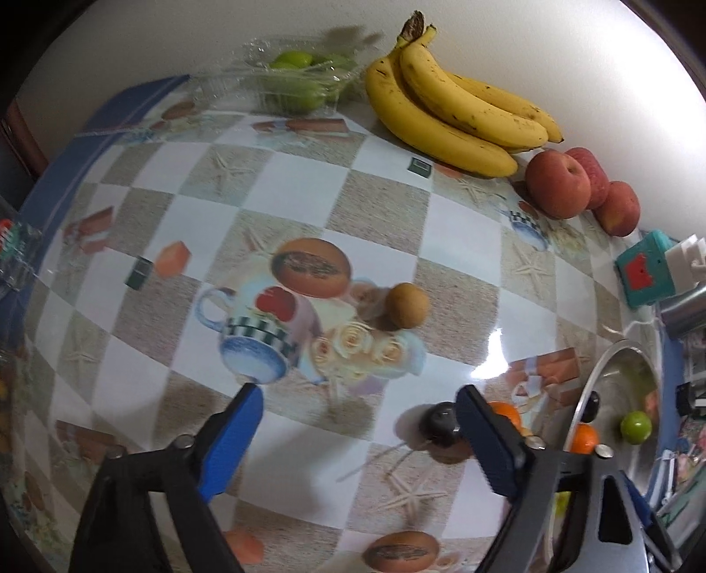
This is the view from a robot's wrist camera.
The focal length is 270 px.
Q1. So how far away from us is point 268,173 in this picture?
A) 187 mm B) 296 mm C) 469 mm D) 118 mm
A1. A

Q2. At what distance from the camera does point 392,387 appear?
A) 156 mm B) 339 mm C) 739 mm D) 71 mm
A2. A

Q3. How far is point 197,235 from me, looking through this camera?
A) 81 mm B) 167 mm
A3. B

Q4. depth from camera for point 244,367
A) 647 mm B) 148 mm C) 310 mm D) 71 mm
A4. B

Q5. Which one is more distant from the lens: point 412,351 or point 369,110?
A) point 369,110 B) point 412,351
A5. A

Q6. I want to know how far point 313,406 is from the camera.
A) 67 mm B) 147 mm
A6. B

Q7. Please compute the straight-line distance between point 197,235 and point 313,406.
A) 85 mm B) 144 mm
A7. B

